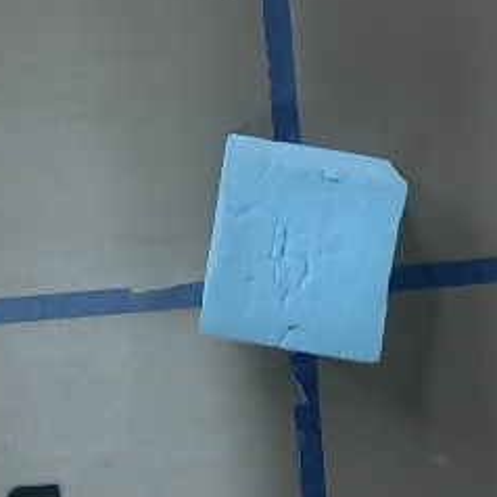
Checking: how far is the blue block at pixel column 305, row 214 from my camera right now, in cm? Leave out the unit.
30.1
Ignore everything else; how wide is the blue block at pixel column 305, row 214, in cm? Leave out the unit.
5.6
